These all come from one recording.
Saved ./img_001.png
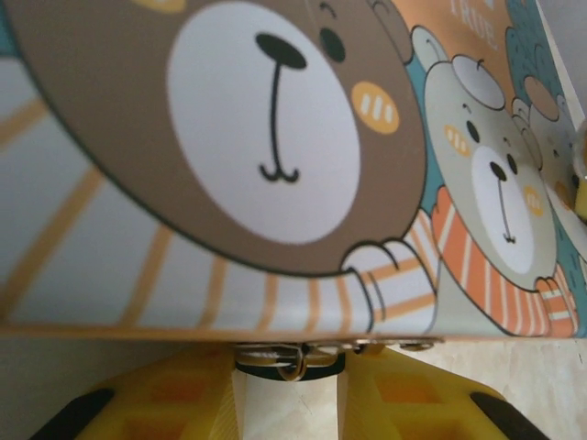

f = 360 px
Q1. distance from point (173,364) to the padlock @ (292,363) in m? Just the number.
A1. 0.025

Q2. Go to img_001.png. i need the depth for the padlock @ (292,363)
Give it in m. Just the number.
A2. 0.068

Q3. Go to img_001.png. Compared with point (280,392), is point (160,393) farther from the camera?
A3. no

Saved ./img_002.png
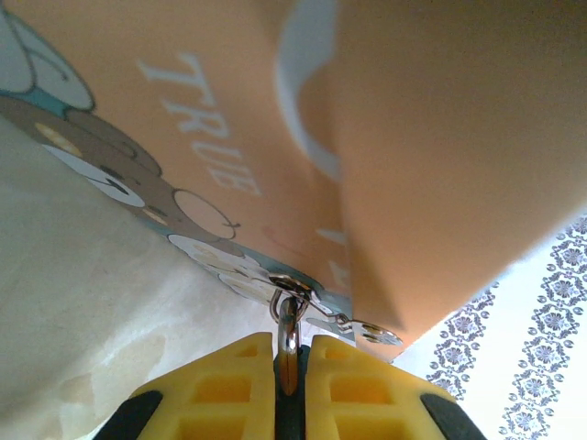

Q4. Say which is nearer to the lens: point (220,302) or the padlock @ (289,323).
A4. padlock @ (289,323)

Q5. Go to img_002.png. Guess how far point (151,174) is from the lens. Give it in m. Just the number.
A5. 0.070

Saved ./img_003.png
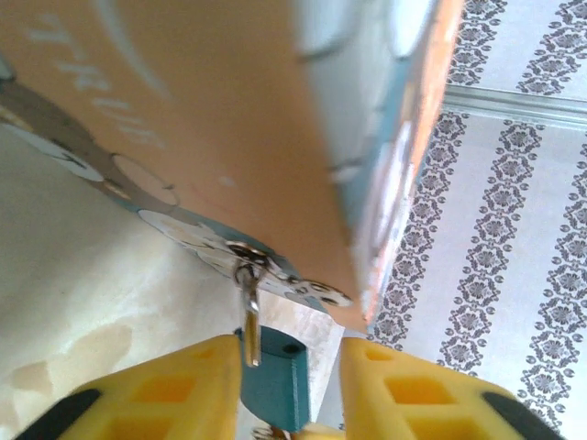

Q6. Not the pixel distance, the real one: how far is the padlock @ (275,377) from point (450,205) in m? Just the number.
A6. 0.686

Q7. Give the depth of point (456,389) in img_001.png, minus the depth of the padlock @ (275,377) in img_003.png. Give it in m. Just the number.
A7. -0.034

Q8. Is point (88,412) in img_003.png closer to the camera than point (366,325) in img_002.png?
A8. yes

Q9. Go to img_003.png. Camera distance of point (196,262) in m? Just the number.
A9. 0.151

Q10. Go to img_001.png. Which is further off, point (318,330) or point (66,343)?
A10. point (66,343)

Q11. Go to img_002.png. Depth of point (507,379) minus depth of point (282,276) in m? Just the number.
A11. 0.534

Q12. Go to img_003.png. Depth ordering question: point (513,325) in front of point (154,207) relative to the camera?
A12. no

